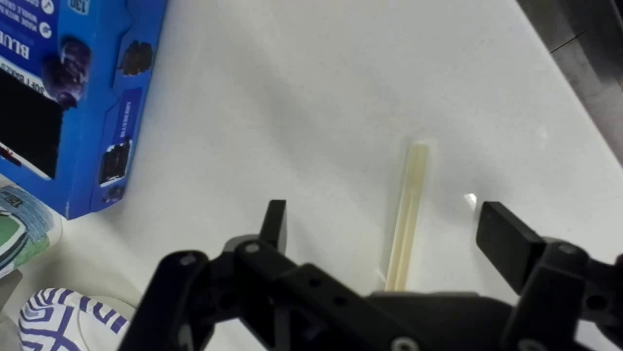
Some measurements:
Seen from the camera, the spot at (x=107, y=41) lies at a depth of 16.8 cm.
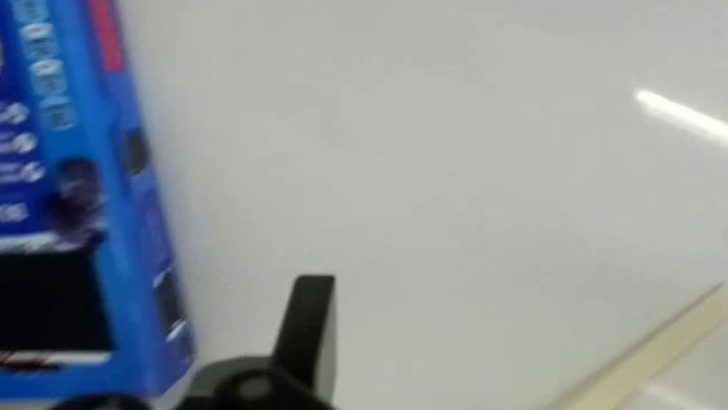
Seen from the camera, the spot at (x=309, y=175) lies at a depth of 34.3 cm.
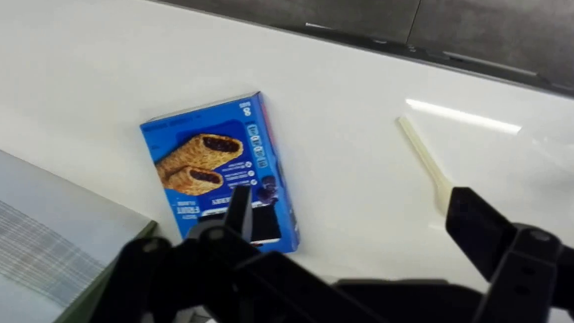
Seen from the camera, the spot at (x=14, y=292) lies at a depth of 37.0 cm.
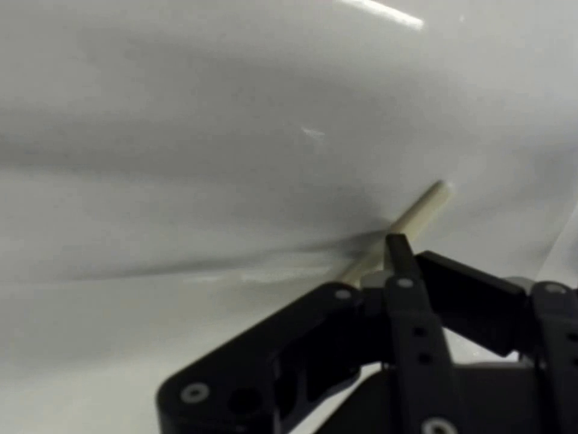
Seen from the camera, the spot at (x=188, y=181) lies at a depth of 11.7 cm.
